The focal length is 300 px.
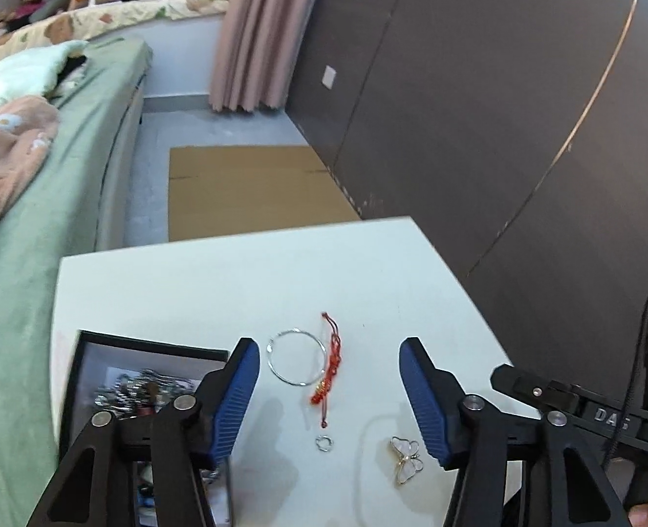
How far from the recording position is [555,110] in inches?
16.97

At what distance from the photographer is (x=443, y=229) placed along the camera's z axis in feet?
2.58

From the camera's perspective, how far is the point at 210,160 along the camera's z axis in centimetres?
114.3

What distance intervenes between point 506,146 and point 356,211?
0.66 meters

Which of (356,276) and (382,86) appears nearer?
(356,276)

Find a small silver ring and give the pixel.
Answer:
[325, 443]

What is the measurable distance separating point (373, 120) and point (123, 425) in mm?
1093

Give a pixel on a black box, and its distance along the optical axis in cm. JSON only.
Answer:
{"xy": [80, 365], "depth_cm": 13.7}

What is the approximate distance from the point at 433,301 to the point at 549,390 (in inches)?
7.96

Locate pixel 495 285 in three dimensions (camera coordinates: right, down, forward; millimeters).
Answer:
(422, 54, 654)

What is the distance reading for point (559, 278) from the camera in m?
0.50

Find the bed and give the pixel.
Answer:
[56, 179]

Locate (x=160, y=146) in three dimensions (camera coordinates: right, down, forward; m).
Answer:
(-0.735, -0.527, 1.137)

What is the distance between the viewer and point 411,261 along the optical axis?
357 millimetres

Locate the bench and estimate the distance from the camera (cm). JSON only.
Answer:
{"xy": [237, 286], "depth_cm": 27.2}

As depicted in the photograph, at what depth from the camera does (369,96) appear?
969 millimetres

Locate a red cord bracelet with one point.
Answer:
(331, 367)

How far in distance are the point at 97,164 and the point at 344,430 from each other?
0.57 meters

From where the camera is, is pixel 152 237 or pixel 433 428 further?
pixel 152 237

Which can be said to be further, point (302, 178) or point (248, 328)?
point (302, 178)

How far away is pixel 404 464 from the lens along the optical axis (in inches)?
7.72

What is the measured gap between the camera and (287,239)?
1.081ft

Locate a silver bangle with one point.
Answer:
[297, 355]
